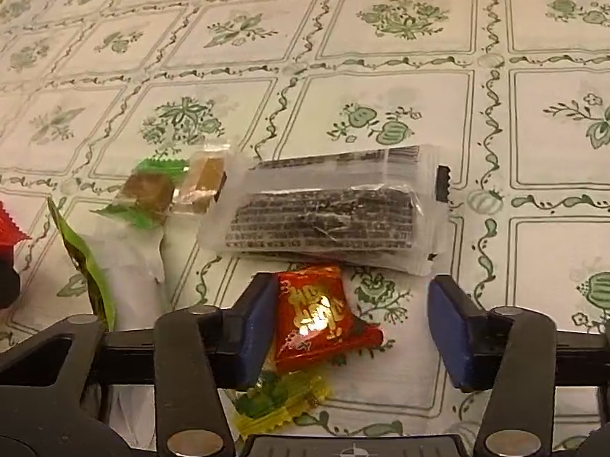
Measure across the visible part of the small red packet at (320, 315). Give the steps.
True size ≈ 2.7 cm
Endpoints: (308, 267), (330, 356)
Size in pixels = √((330 − 308)² + (356 − 267)²) = 92 px
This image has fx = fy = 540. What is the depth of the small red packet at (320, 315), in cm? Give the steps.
Distance from the camera = focal length × true size / size in pixels = 540 × 2.7 / 92 = 15.8 cm
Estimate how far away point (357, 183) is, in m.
0.189
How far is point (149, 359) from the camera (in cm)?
8.2
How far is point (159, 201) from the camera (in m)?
0.218
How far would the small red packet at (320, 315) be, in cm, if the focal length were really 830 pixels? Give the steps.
Distance from the camera = focal length × true size / size in pixels = 830 × 2.7 / 92 = 24.4 cm
